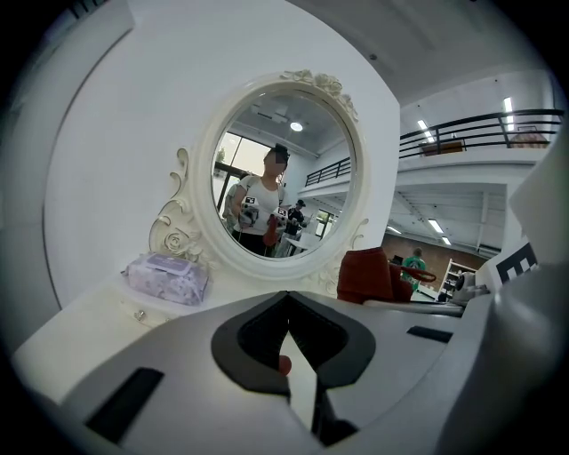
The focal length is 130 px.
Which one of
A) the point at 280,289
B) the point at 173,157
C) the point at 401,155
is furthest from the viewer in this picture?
the point at 401,155

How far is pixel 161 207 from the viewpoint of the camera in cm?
25.8

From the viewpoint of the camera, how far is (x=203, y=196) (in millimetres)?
282

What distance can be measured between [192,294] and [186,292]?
0.50 inches

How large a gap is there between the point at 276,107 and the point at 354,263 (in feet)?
1.551

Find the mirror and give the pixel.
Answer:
[284, 178]

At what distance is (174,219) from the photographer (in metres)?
0.272

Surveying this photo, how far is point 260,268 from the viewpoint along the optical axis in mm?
357

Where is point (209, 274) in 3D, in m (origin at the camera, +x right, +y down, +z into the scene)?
(-0.204, 0.129, 0.318)

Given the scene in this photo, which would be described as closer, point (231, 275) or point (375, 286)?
point (375, 286)

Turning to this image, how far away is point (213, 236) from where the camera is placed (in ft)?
0.994

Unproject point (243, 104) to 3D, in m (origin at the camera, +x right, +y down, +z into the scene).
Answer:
(-0.116, -0.330, 0.280)

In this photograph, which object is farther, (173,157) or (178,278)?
(173,157)

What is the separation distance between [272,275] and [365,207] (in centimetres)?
38.4

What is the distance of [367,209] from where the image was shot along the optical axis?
0.443 m

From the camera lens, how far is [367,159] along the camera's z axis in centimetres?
39.8

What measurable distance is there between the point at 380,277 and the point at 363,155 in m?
0.436

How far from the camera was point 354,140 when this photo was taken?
0.396m
